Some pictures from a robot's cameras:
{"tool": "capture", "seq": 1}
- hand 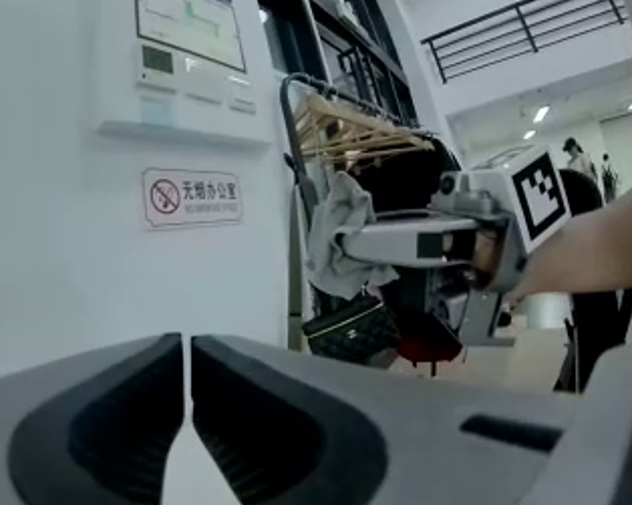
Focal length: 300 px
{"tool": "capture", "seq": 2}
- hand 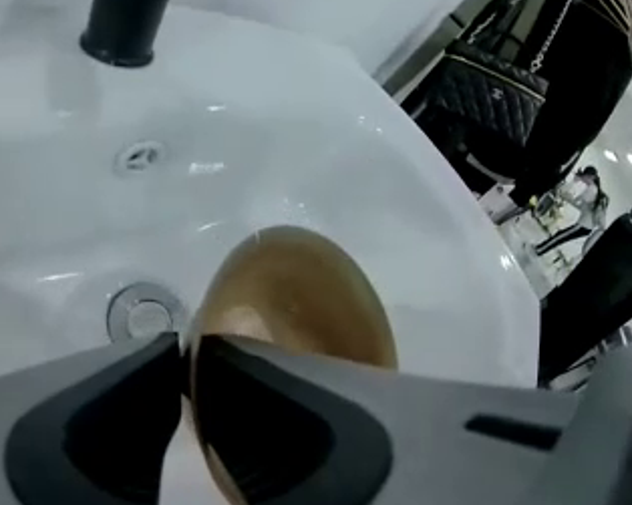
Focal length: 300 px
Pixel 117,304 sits 19.4 centimeters from the camera.
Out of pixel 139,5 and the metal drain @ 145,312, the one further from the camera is the metal drain @ 145,312.
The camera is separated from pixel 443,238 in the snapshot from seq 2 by 31.5 centimeters.
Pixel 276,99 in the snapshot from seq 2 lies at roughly 21.1 centimeters from the camera.
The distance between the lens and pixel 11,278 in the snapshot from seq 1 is 26.6 centimeters.
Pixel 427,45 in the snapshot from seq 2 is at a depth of 46.5 centimeters.
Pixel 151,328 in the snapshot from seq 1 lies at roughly 45.7 centimeters from the camera.
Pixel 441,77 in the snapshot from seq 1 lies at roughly 556.4 centimeters from the camera.
